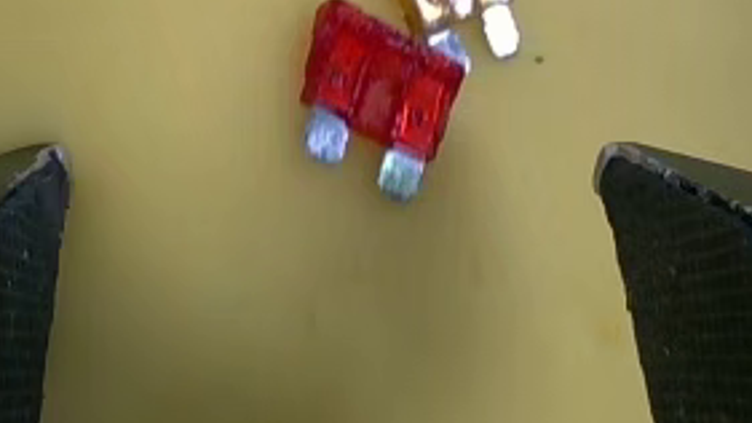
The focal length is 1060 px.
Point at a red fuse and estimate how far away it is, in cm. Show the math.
Pixel: (381, 84)
Endpoints: (305, 67), (442, 135)
Apparent span = √((442 - 305)² + (135 - 67)²) = 153 px
Physical span ≈ 1.7 cm
Depth = focal length · physical span / apparent span = 1060 · 1.7 / 153 = 11.8 cm
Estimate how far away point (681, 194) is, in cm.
8.4
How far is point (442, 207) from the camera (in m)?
0.122
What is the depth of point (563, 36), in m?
0.143
